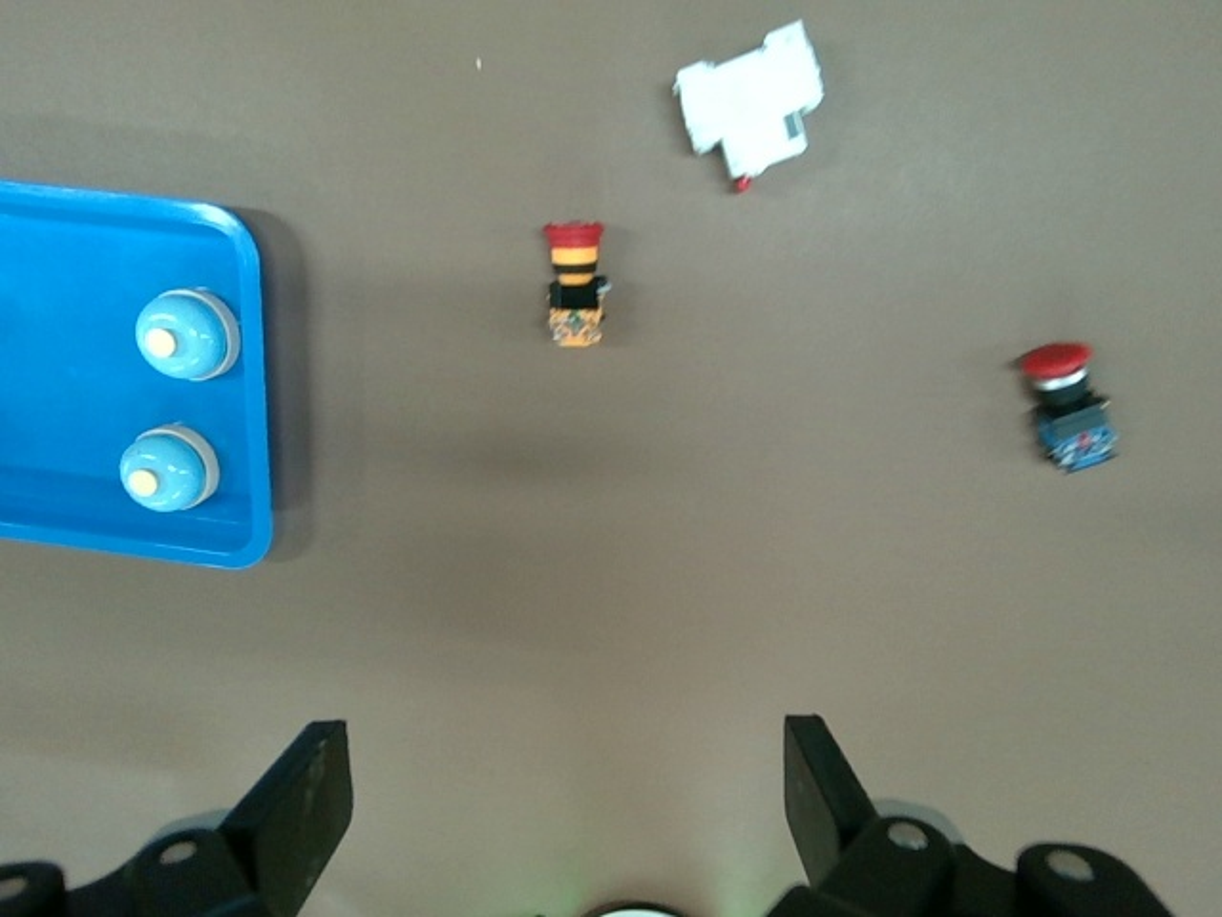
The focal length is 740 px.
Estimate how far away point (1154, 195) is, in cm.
44.5
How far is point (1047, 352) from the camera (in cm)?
46.9
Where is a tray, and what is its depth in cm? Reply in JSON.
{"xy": [86, 256], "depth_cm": 52.2}
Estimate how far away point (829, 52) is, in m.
0.439
